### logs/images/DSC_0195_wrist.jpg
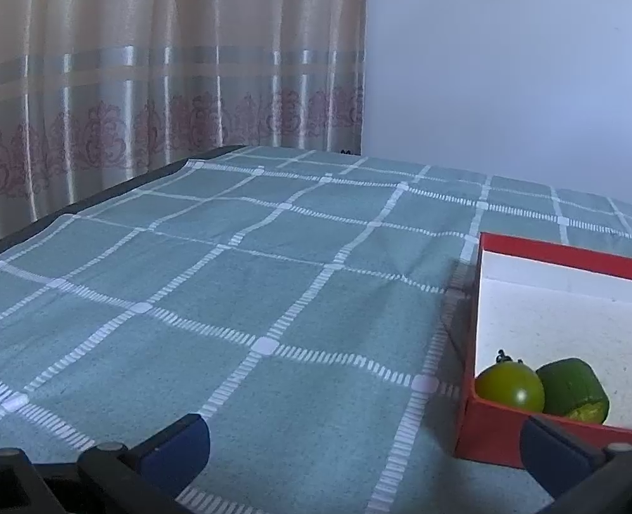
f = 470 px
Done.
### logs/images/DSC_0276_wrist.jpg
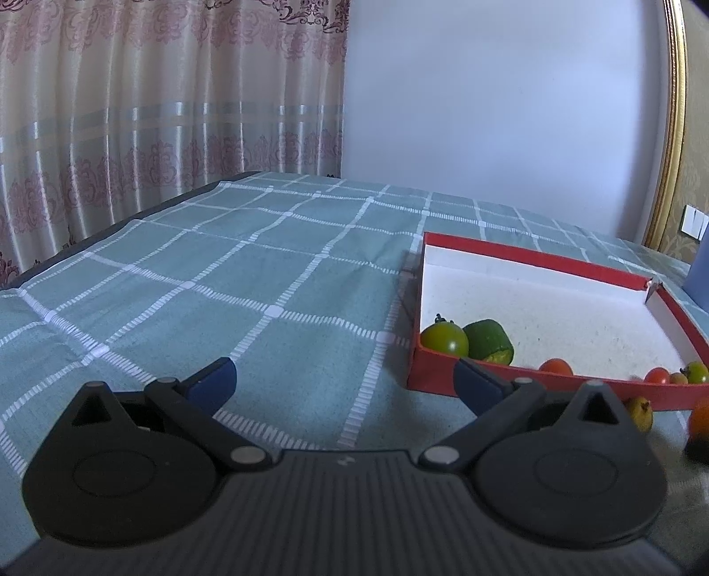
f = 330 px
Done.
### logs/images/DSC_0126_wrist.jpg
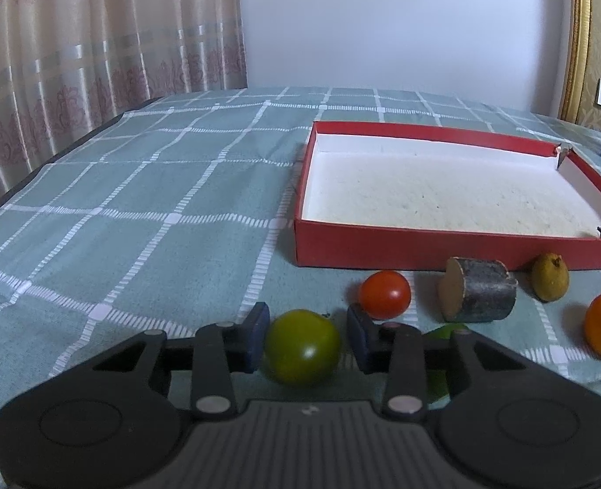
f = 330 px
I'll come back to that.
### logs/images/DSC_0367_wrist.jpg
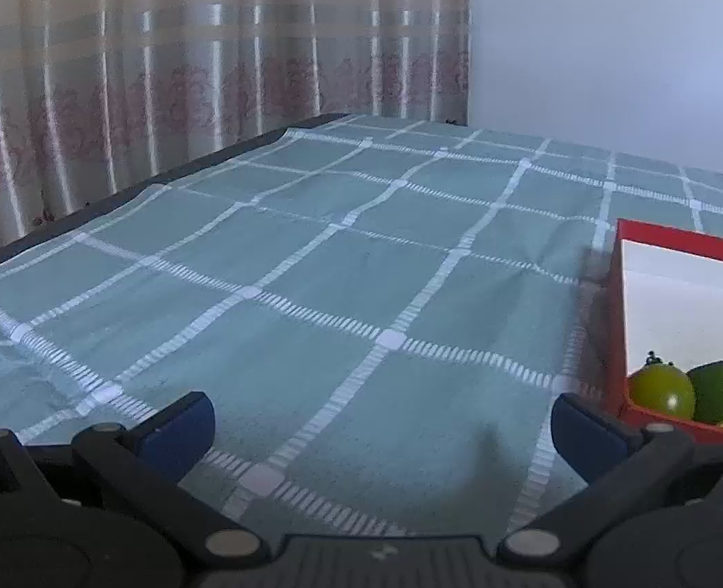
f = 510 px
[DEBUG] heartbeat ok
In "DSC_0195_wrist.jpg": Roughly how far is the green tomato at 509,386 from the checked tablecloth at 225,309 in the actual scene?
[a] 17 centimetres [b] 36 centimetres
a
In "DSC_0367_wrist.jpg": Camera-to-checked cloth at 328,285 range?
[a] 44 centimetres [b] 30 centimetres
b
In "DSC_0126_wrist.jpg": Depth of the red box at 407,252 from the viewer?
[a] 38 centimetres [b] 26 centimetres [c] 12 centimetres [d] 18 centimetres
d
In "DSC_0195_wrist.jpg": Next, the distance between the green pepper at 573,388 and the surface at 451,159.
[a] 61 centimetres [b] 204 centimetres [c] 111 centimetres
c
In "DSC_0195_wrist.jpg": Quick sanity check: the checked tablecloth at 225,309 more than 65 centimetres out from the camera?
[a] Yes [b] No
b
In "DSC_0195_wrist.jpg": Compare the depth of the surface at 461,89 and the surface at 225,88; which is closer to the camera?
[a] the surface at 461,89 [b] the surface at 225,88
b
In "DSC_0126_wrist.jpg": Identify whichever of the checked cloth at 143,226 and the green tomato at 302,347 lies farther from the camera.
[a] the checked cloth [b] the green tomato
a
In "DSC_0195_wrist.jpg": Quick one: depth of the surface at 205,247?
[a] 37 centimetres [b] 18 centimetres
a
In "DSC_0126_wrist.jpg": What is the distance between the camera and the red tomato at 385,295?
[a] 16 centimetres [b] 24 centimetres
a
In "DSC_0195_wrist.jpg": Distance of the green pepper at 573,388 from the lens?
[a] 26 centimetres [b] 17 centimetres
b
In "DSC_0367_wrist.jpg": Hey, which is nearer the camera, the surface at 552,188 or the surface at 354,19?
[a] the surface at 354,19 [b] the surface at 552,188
b
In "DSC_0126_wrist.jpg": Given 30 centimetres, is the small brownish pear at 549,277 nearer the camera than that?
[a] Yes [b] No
a
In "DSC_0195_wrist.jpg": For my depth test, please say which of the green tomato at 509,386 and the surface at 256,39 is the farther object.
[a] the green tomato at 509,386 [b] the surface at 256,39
b
